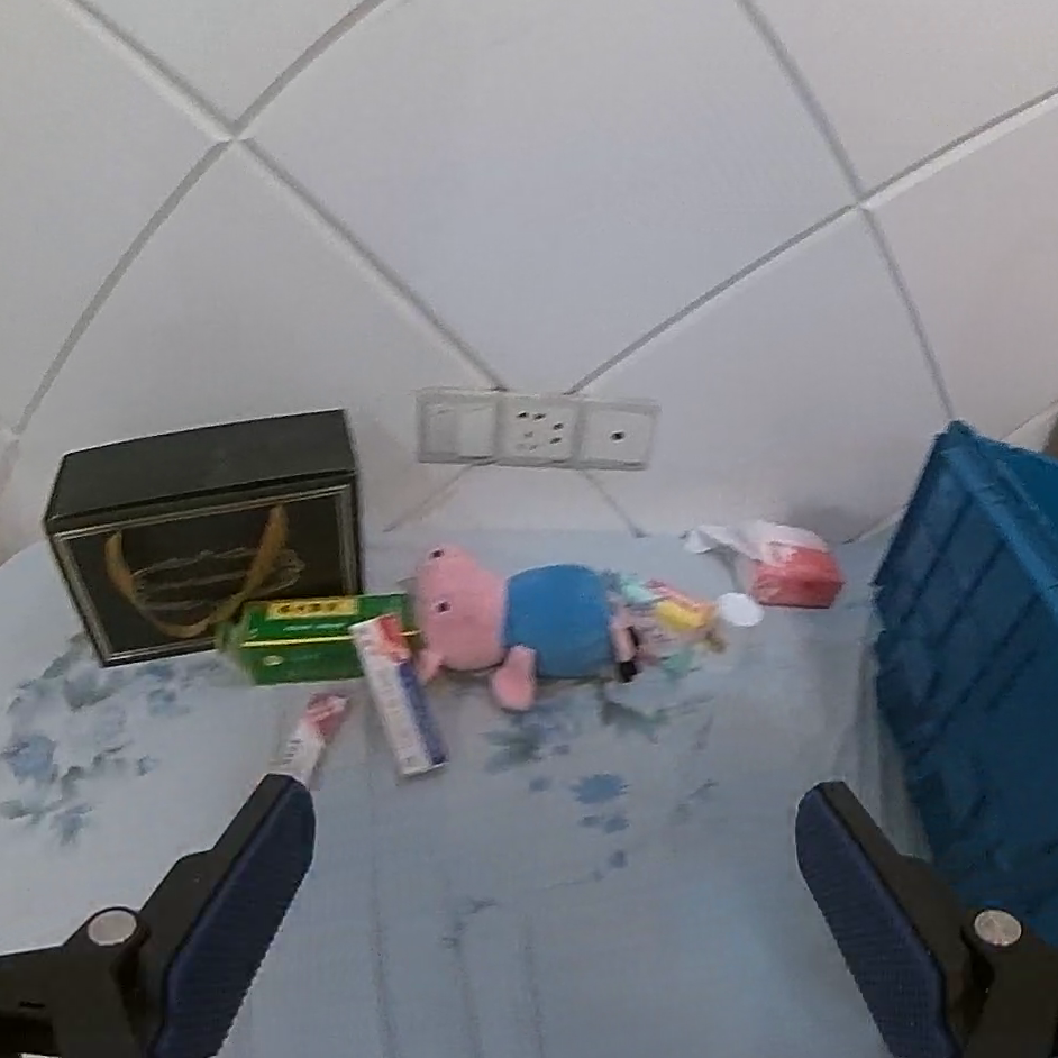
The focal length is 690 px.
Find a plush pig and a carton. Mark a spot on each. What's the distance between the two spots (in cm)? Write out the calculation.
Plush pig: at (519, 625), depth ≈ 59.0 cm
Carton: at (306, 639), depth ≈ 57.4 cm
Offset in the image plane ≈ 18.6 cm
Depth offset = 59.0 - 57.4 = 1.6 cm
Distance = √(offset in the image plane² + depth offset²) = √(18.6² + 1.6²) = 18.7 cm
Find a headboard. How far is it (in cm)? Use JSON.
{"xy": [498, 119], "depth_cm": 49.1}
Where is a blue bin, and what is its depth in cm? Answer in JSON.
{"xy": [1057, 691], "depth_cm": 35.6}
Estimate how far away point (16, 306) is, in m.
0.502
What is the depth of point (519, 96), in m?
0.478
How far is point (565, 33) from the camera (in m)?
0.439
